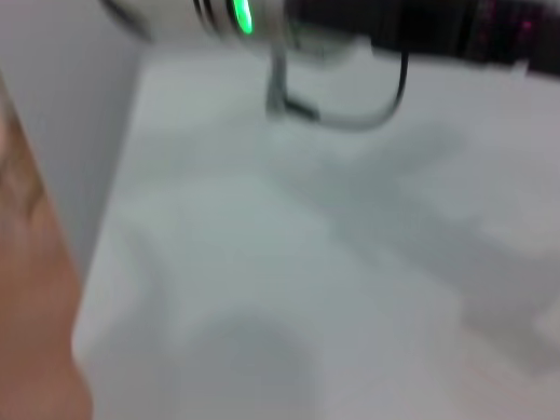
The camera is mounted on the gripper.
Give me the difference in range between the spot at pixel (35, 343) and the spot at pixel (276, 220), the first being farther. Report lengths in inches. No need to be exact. From the viewpoint, the spot at pixel (35, 343) is farther than the spot at pixel (276, 220) by approximately 31 inches.
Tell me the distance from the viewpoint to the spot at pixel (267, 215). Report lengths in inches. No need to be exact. The depth at the spot at pixel (267, 215) is 17 inches.
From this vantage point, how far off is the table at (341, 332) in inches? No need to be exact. The camera's distance to the table at (341, 332) comes out to 14 inches.
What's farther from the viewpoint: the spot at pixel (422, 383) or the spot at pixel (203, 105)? Comparing how far the spot at pixel (422, 383) and the spot at pixel (203, 105) are from the camera, the farther is the spot at pixel (203, 105).
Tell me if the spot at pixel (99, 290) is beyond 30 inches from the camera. nope
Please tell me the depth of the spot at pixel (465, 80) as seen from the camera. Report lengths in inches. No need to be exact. The image puts the spot at pixel (465, 80) at a depth of 21 inches.
